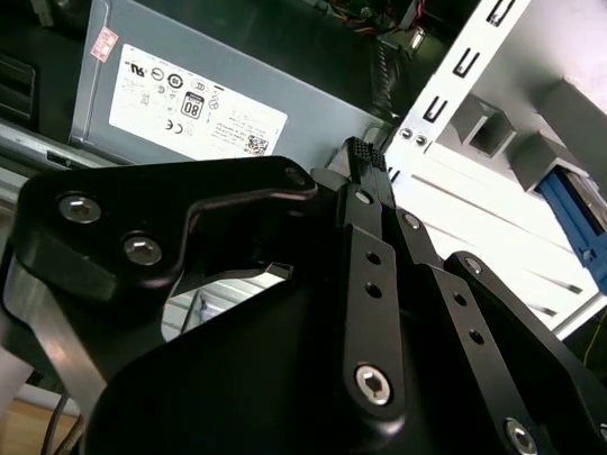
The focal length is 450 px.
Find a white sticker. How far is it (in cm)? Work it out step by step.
Position in the image: (169, 106)
Edges: (116, 83), (272, 151)
Size in the image = √((272 − 116)² + (151 − 83)²) = 170 px
Physical size ≈ 7.7 cm
Distance from the camera = focal length × physical size / size in the image = 450 × 7.7 / 170 = 20.4 cm
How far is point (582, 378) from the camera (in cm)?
8.9
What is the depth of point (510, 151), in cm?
37.9
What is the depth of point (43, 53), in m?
0.297
